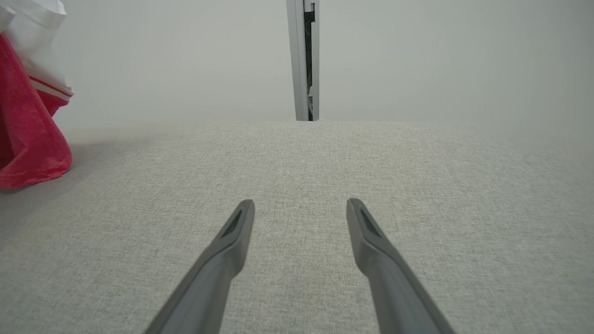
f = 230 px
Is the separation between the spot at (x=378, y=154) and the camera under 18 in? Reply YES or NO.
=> YES.
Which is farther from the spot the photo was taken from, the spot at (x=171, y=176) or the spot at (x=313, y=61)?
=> spot at (x=313, y=61)
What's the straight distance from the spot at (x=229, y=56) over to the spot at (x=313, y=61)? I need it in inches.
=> 8.1
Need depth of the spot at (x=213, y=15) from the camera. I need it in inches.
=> 20.2
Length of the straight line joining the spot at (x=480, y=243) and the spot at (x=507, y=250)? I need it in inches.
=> 0.7
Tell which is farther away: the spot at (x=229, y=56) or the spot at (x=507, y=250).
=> spot at (x=229, y=56)
